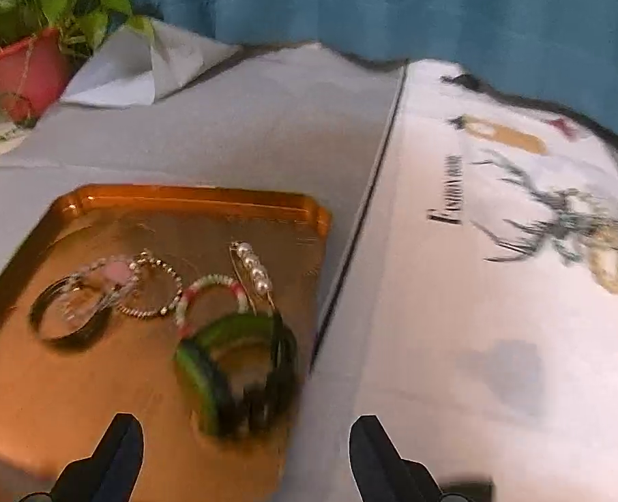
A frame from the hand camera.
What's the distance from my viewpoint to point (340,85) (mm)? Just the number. 562
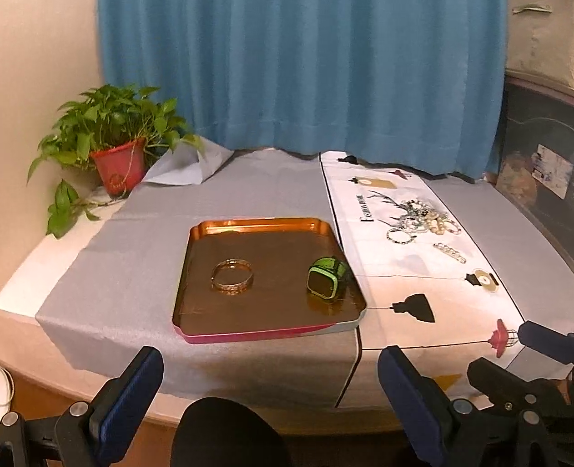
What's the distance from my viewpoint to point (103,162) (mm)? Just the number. 569
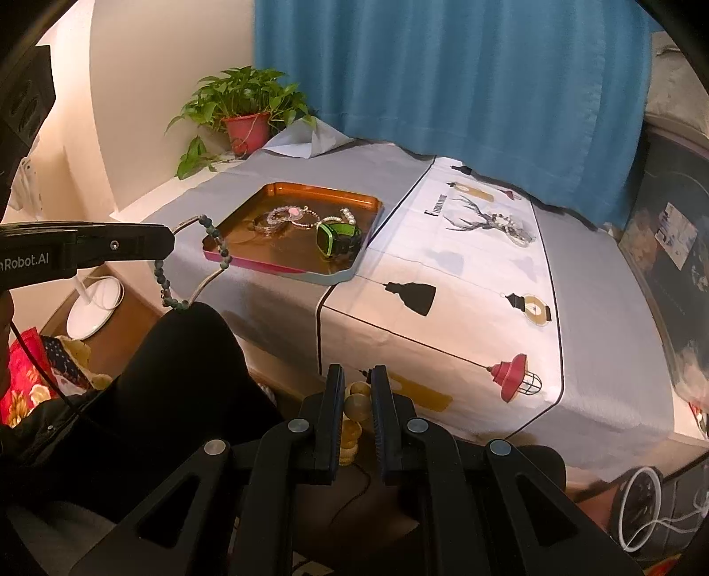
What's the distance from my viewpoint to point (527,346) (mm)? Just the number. 295
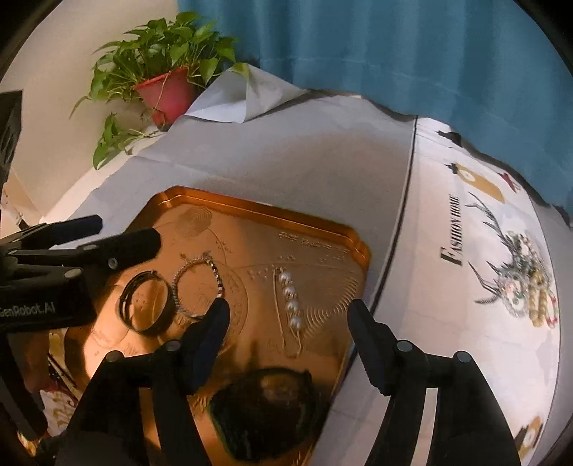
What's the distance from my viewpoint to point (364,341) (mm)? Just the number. 88
